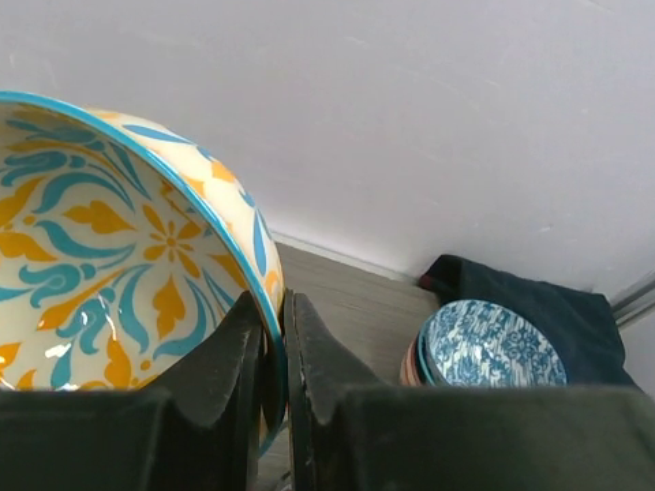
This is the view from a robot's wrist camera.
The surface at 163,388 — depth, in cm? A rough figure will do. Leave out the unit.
8

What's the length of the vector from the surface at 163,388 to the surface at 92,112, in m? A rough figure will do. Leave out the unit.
0.06

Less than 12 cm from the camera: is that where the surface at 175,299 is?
no

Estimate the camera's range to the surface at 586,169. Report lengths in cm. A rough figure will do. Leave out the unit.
57

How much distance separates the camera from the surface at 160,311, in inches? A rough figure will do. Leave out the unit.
7

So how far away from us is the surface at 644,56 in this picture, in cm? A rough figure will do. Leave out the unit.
47

